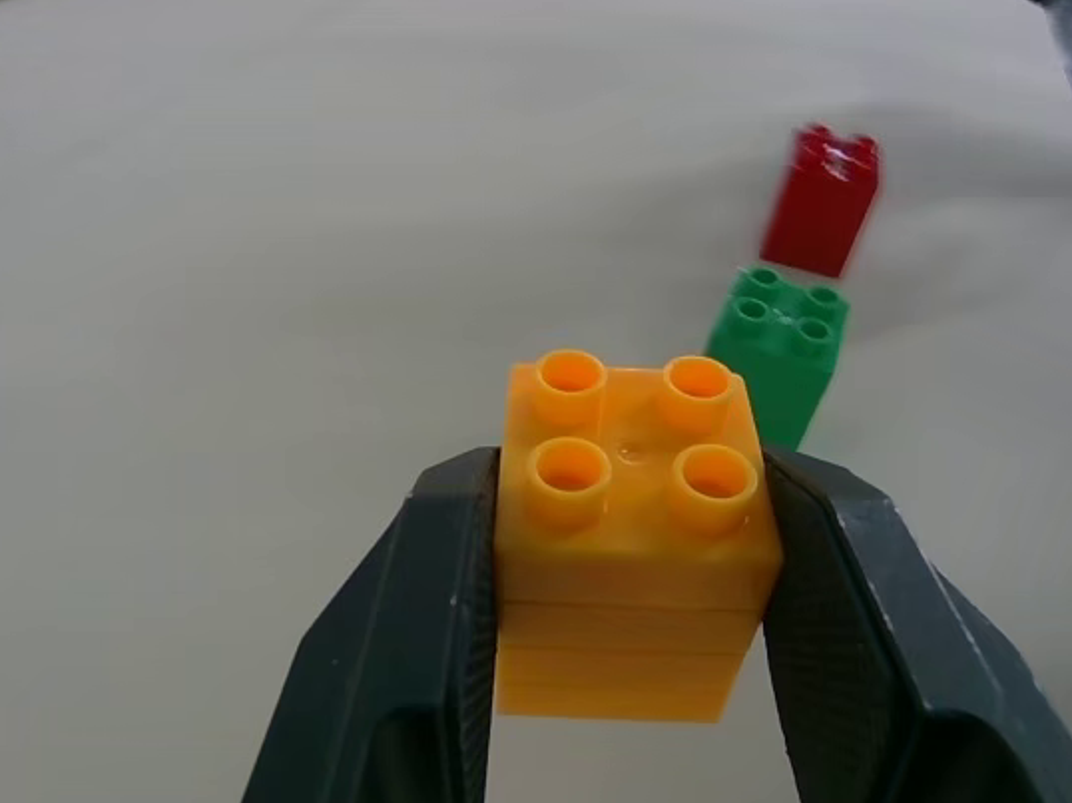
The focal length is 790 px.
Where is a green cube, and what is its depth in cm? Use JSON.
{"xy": [778, 329], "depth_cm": 19.2}
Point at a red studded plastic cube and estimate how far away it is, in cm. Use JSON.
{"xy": [831, 182], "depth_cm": 25.2}
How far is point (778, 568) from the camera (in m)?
0.08
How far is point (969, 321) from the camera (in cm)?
25.9
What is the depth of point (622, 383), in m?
0.10
